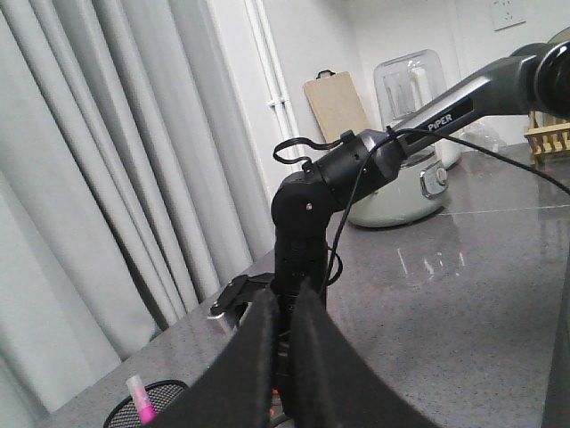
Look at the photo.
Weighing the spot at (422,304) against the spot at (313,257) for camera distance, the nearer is the spot at (313,257).
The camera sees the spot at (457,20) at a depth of 51.9 inches.
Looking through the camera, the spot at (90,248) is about 30.2 inches away.
